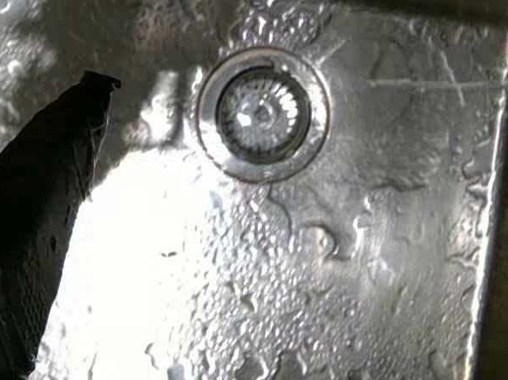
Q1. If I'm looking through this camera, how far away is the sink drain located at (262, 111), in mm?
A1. 472 millimeters.

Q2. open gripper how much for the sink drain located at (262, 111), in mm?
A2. 112 millimeters.

